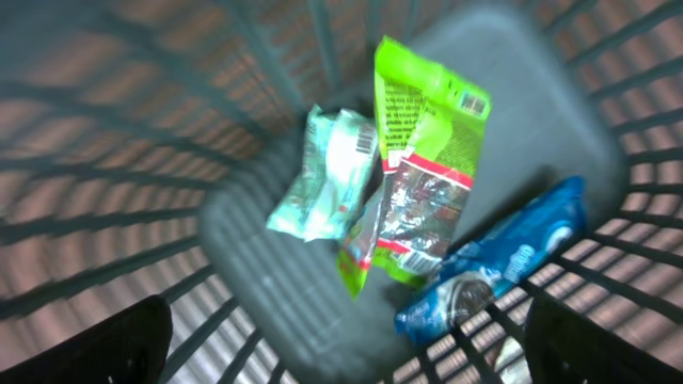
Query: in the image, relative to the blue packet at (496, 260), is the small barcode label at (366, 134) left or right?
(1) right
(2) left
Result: 2
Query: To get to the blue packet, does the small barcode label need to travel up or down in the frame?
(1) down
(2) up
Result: 1
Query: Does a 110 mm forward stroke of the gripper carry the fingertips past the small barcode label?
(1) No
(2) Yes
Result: 1
